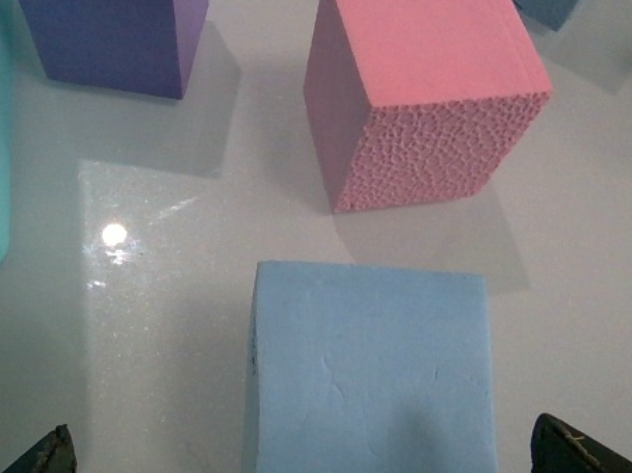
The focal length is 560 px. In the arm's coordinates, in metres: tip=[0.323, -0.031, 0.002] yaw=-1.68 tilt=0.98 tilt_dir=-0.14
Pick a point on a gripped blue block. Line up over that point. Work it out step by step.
Gripped blue block: pixel (370, 420)
Going straight down, the gripper lands at: (270, 446)
Offset right in the image ≈ 0.023 m
Offset up in the image ≈ 0.005 m
Image right, in the arm's axes = (cos(yaw), sin(yaw)) = (cos(-1.68), sin(-1.68)) = (-0.109, -0.994)
Image up, in the arm's axes = (-sin(yaw), cos(yaw)) = (0.994, -0.109)
Move = offset right × image right + offset up × image up = 0.023 × (-0.109, -0.994) + 0.005 × (0.994, -0.109) = (0.002, -0.023) m
Target = tip + move = (0.323, -0.031) + (0.002, -0.023) = (0.325, -0.054) m
Length of the move = √(0.002² + (-0.023)²) = 0.023 m
Lined up already (within 0.02 m)? 0.023 ≥ 0.02, so no
